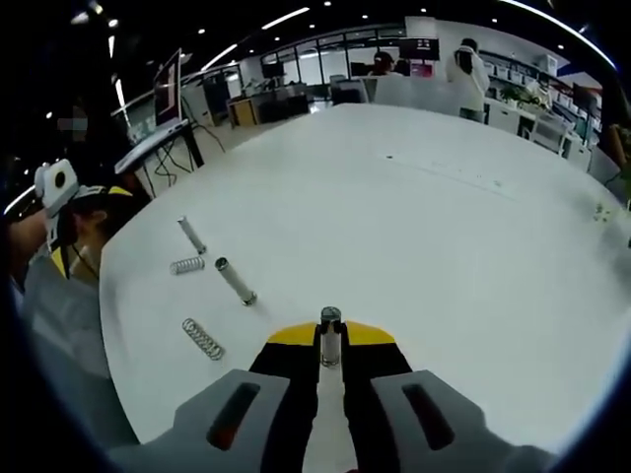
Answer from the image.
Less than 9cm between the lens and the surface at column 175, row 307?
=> no
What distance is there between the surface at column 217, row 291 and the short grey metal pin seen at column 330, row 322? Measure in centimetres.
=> about 15.0cm
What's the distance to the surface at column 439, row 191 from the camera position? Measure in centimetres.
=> about 27.4cm
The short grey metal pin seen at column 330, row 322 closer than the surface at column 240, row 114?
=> yes
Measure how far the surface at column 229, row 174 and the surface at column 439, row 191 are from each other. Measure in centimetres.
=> about 42.4cm
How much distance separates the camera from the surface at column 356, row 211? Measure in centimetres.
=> about 26.4cm
